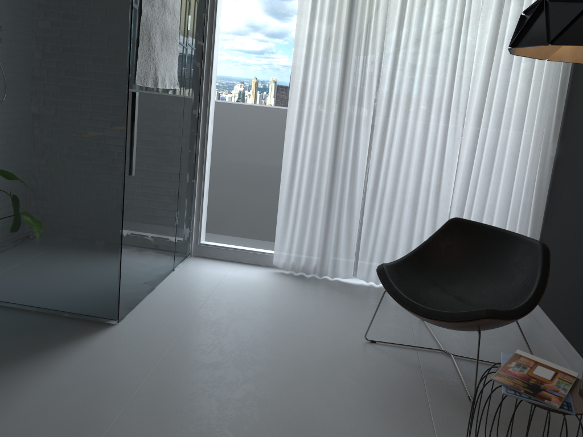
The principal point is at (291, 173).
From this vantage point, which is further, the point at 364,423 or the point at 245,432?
the point at 364,423

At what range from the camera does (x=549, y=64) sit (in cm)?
331

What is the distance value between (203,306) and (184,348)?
19.7 inches

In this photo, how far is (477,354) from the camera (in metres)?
2.36

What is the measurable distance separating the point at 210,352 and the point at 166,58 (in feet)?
5.51

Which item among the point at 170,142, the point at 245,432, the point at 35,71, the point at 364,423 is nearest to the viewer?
the point at 245,432

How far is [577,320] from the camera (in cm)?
282

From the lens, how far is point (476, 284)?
2875 mm

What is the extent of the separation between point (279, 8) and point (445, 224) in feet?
6.21

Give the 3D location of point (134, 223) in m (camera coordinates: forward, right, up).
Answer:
(2.82, -0.88, -0.28)

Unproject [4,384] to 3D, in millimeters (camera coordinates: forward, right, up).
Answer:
(2165, -1234, -908)

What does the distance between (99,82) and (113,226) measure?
76 centimetres

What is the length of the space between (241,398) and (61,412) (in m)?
0.73

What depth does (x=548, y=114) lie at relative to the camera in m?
3.37

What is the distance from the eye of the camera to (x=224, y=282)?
349 cm

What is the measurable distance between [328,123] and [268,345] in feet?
5.20

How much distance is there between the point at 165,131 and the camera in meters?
3.12

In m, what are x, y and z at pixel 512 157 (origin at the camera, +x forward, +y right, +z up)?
(3.42, 1.51, 0.11)

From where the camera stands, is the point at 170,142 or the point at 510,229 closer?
the point at 170,142

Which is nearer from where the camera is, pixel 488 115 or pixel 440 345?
pixel 440 345

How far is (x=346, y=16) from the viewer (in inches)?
137

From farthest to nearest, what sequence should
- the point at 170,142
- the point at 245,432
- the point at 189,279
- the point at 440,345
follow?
the point at 189,279, the point at 170,142, the point at 440,345, the point at 245,432

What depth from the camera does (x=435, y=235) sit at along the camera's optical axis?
3079mm
